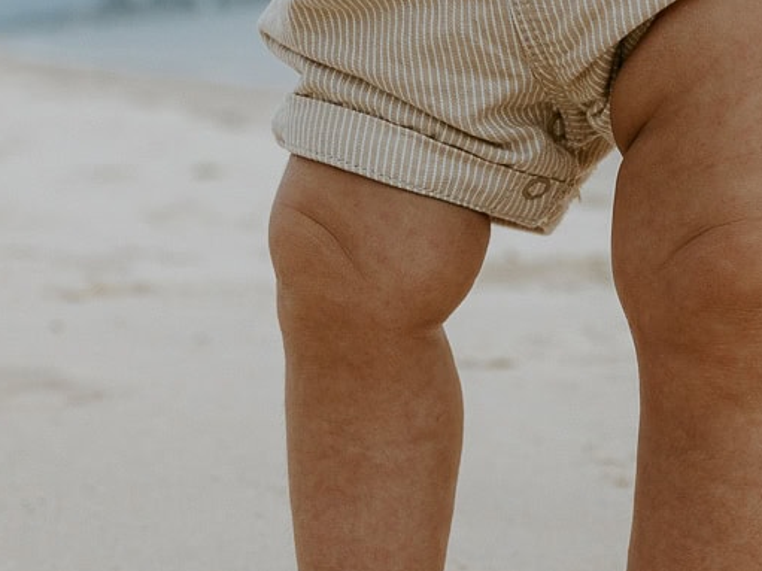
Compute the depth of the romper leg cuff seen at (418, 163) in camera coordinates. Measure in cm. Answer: Around 69.0 cm.
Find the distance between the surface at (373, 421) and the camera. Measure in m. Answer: Around 0.724 m.
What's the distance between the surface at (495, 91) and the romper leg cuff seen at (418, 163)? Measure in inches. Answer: Around 1.4 in.
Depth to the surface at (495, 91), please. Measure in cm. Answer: Around 68.1 cm.
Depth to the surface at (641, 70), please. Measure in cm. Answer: Around 66.9 cm.
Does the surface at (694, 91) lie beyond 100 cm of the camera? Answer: No.
